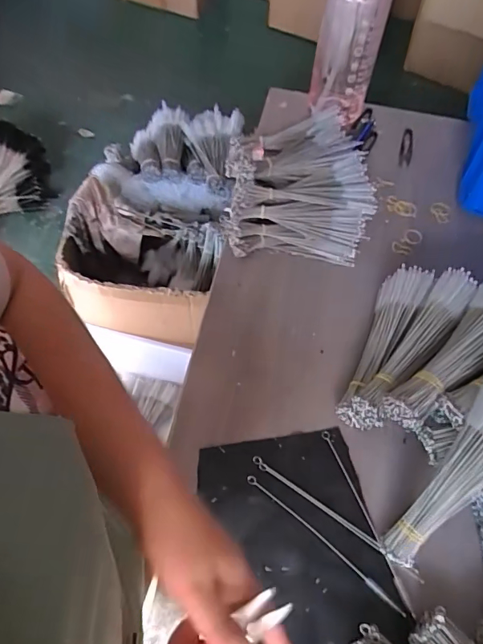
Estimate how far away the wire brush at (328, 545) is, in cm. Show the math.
Opposite edges: (248, 476), (407, 616)
True size across the line of sight ≈ 25.9 cm
Size in the image = √((407 − 248)² + (616 − 476)²) = 212 px
Focal length ≈ 460 px
Depth = focal length × true size / size in the image = 460 × 25.9 / 212 = 56.2 cm
